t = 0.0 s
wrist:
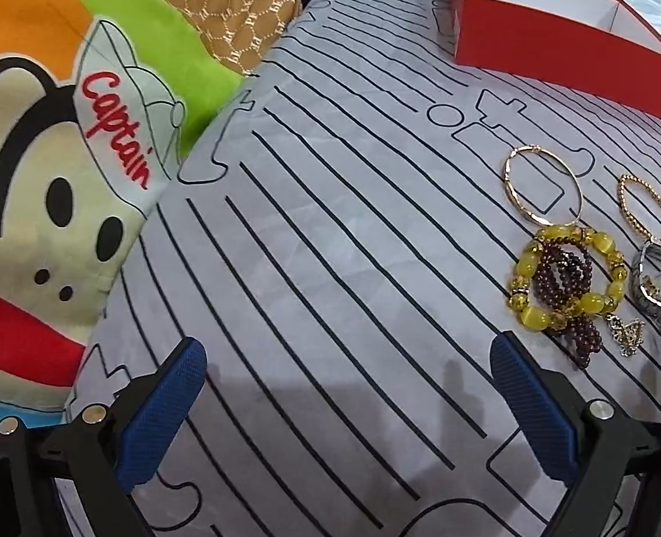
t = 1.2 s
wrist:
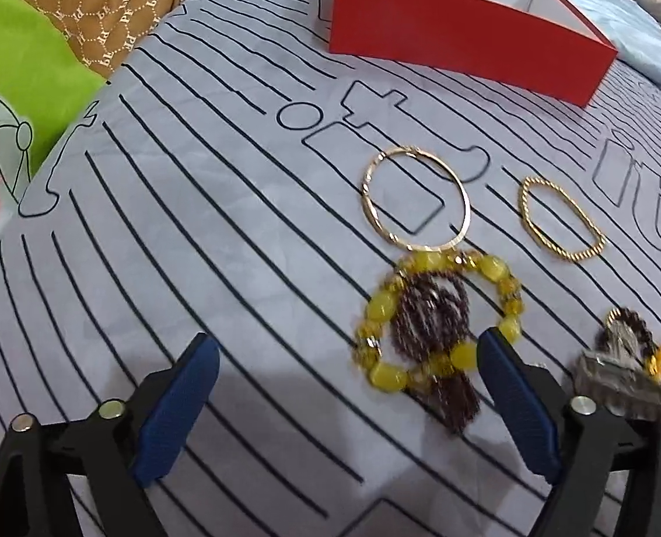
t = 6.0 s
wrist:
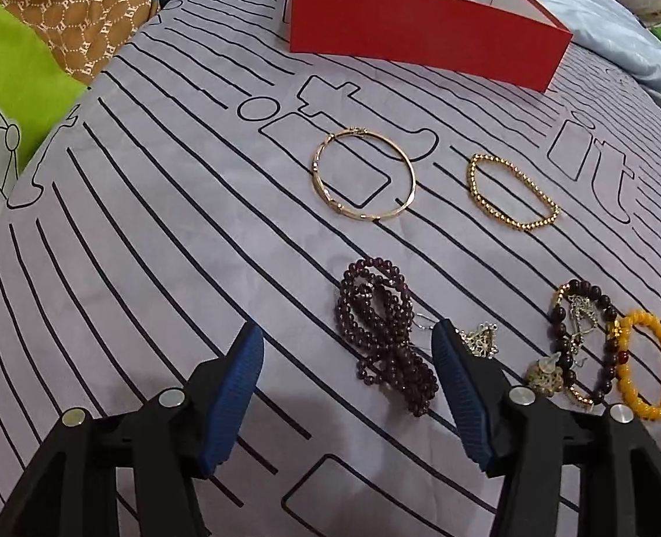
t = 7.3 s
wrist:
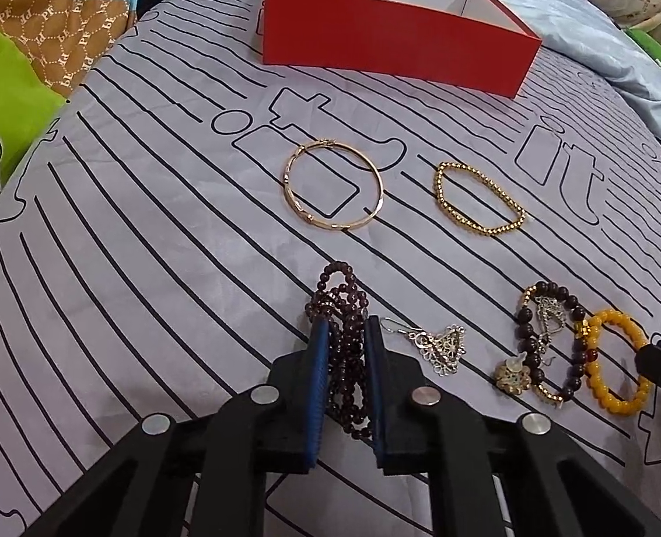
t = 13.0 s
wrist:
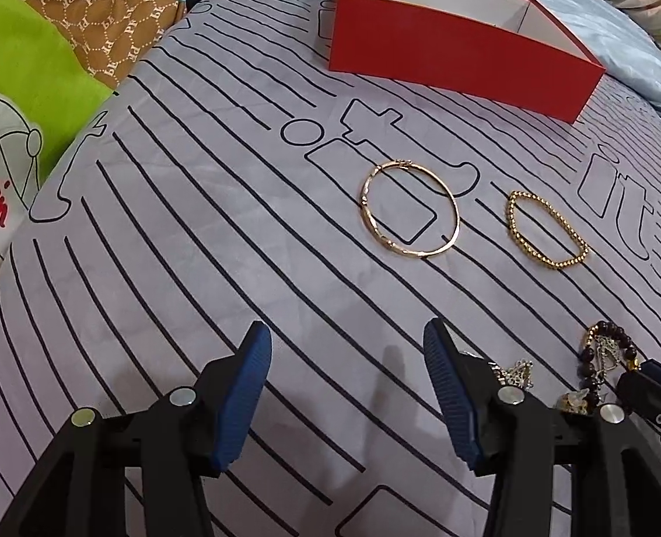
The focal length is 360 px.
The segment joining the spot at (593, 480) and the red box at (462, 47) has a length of 26.4 cm.
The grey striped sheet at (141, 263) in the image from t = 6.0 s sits 14.8 cm from the camera.
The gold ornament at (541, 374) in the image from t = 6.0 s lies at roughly 13.6 cm from the camera.
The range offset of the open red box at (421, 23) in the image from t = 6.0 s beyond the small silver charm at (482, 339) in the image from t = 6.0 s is 6.5 cm.
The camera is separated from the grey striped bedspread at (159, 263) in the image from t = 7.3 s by 15.6 cm.
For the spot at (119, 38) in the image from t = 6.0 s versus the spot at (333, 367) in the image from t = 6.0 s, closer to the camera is the spot at (333, 367) in the image from t = 6.0 s.
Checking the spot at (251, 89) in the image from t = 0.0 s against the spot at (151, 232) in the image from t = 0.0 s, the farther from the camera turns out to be the spot at (251, 89) in the image from t = 0.0 s.
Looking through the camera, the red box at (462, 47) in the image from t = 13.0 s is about 21.1 cm away.
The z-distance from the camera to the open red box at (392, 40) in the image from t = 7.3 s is 23.0 cm.
